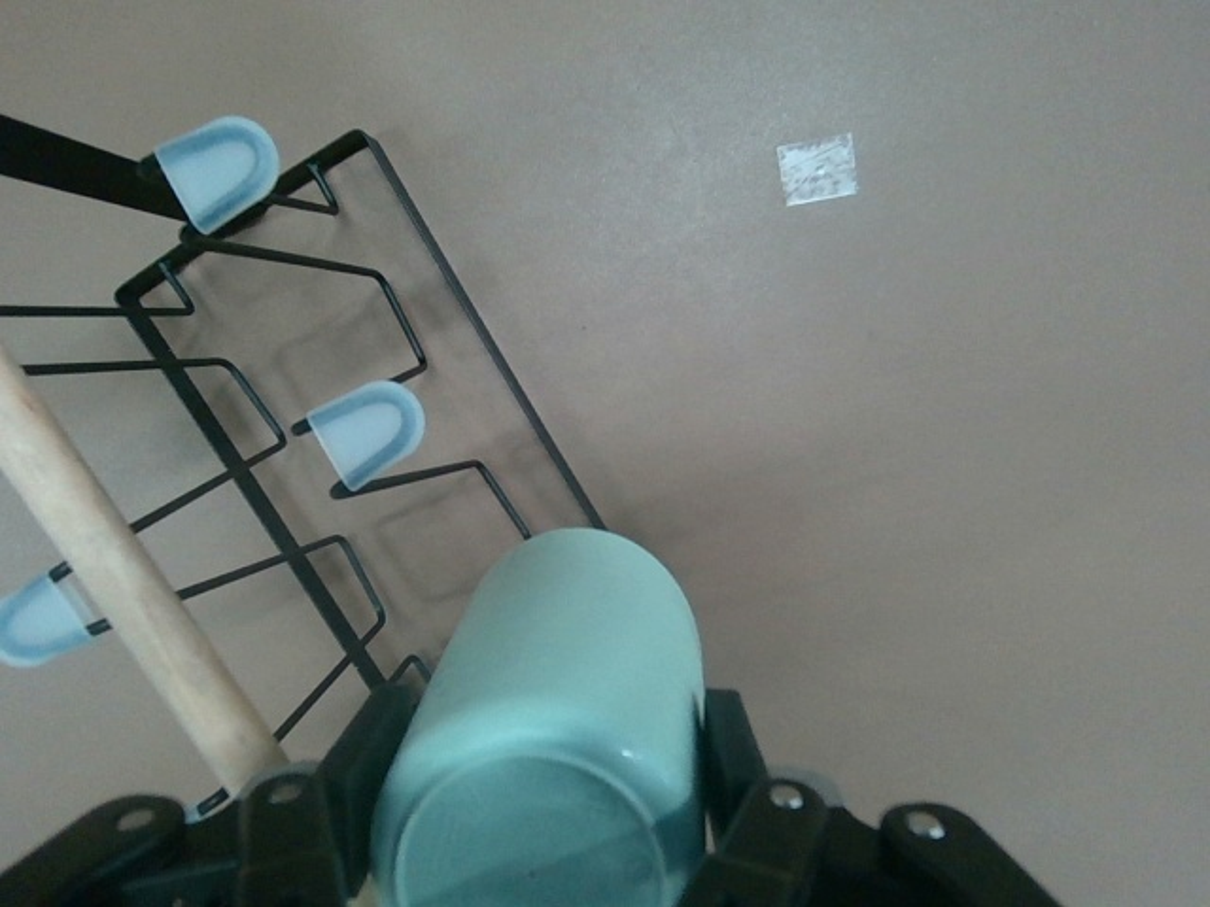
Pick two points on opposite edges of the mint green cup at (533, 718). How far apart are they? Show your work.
True span ≈ 5.2 cm
Edge pixels: (414, 718), (700, 718)
Span in pixels = 700 − 414 = 286 px
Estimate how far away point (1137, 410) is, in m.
0.301
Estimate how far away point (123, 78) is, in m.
0.303
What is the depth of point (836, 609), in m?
0.323
